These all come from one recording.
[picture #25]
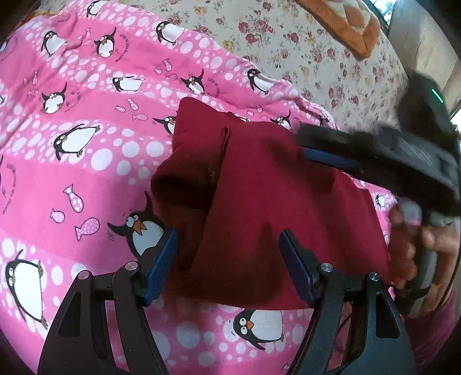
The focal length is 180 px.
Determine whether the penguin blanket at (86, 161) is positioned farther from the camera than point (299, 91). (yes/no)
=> no
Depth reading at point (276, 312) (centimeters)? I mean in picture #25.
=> 12.6 cm
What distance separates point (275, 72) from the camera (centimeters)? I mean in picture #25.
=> 29.3 cm
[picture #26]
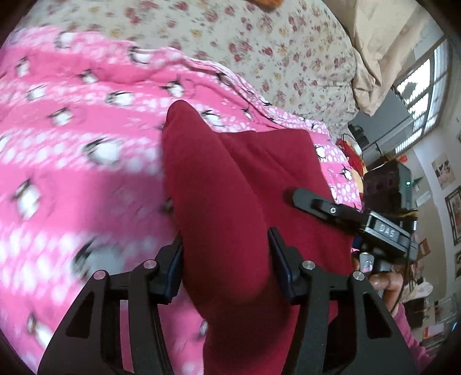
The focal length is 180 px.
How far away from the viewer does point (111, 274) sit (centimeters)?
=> 12.0 cm
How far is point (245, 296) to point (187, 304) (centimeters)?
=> 8.4 cm
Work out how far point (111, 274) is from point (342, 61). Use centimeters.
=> 85.1 cm
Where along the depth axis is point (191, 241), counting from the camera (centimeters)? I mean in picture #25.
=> 12.5 cm
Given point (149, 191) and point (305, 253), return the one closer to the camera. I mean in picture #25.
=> point (305, 253)
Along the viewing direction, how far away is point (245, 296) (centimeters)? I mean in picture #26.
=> 8.4 cm
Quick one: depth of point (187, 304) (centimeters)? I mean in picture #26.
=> 13.5 cm
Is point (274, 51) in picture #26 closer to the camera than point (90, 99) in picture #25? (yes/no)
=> no
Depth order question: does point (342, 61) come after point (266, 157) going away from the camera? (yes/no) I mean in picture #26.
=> yes
